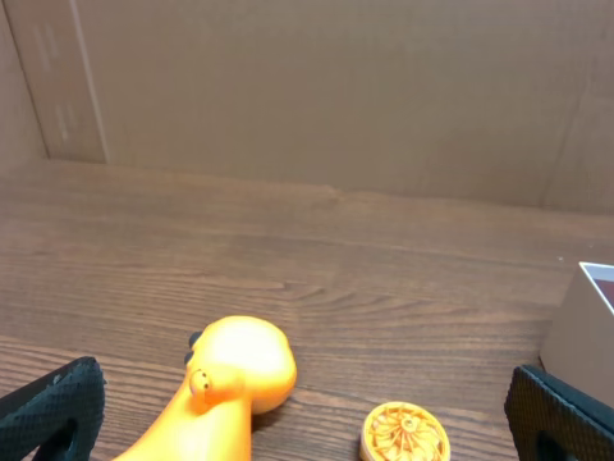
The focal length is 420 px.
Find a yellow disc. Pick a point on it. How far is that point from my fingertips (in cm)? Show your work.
Where the fingertips would meet: at (304, 379), depth ≈ 9.5 cm
Yellow disc: at (402, 430), depth ≈ 25.0 cm
Forward = object depth − fingertip depth = 25.0 − 9.5 = 15.5 cm
Right of the fingertips ≈ 5.8 cm
Down from the fingertips ≈ 8.6 cm
Total distance = √(forward² + right² + down²) = √(15.5² + 5.8² + 8.6²) = 18.7 cm
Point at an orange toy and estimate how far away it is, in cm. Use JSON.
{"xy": [239, 375], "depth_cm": 23.3}
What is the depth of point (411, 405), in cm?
26.6
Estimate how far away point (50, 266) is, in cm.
41.9
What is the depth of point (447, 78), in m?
0.523
